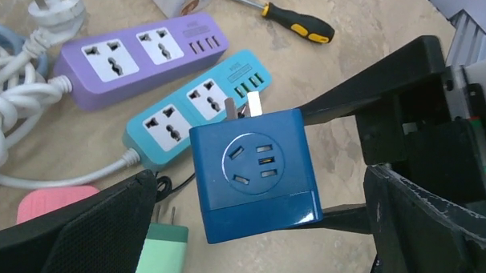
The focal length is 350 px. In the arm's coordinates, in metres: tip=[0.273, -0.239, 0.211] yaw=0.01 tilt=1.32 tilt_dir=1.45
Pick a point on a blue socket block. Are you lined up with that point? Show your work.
Blue socket block: pixel (257, 192)
Going straight down, the gripper lands at: (245, 184)
Offset right in the image ≈ 0.006 m
Offset up in the image ≈ -0.003 m
Image right, in the arm's axes = (cos(yaw), sin(yaw)) = (cos(0.01), sin(0.01)) = (1.000, 0.010)
Image up, in the arm's axes = (-sin(yaw), cos(yaw)) = (-0.010, 1.000)
Move = offset right × image right + offset up × image up = 0.006 × (1.000, 0.010) + (-0.003) × (-0.010, 1.000) = (0.006, -0.003) m
New position = tip + move = (0.273, -0.239) + (0.006, -0.003) = (0.279, -0.242) m
Length of the move = √(0.006² + (-0.003)²) = 0.007 m
Lined up (within 0.02 m)? 0.007 < 0.02, so yes
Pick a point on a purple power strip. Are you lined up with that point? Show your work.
Purple power strip: pixel (116, 64)
Going straight down, the gripper lands at: (245, 184)
Offset right in the image ≈ -0.075 m
Offset up in the image ≈ 0.117 m
Image right, in the arm's axes = (cos(yaw), sin(yaw)) = (cos(0.01), sin(0.01)) = (1.000, 0.010)
Image up, in the arm's axes = (-sin(yaw), cos(yaw)) = (-0.010, 1.000)
Move = offset right × image right + offset up × image up = -0.075 × (1.000, 0.010) + 0.117 × (-0.010, 1.000) = (-0.076, 0.116) m
New position = tip + move = (0.273, -0.239) + (-0.076, 0.116) = (0.197, -0.123) m
Length of the move = √((-0.076)² + 0.116²) = 0.139 m
Lined up (within 0.02 m)? 0.139 ≥ 0.02, so no
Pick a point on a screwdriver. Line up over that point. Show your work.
Screwdriver: pixel (309, 26)
Going straight down, the gripper lands at: (245, 184)
Offset right in the image ≈ 0.132 m
Offset up in the image ≈ 0.256 m
Image right, in the arm's axes = (cos(yaw), sin(yaw)) = (cos(0.01), sin(0.01)) = (1.000, 0.010)
Image up, in the arm's axes = (-sin(yaw), cos(yaw)) = (-0.010, 1.000)
Move = offset right × image right + offset up × image up = 0.132 × (1.000, 0.010) + 0.256 × (-0.010, 1.000) = (0.129, 0.257) m
New position = tip + move = (0.273, -0.239) + (0.129, 0.257) = (0.402, 0.018) m
Length of the move = √(0.129² + 0.257²) = 0.288 m
Already lined up (within 0.02 m)? 0.288 ≥ 0.02, so no
